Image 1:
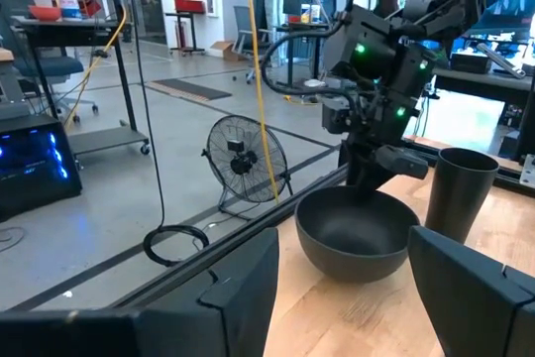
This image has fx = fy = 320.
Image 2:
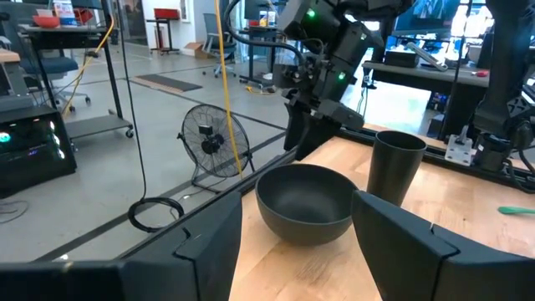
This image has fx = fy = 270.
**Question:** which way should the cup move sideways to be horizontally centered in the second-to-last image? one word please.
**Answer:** left

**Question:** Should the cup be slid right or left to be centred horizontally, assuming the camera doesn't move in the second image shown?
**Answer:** left

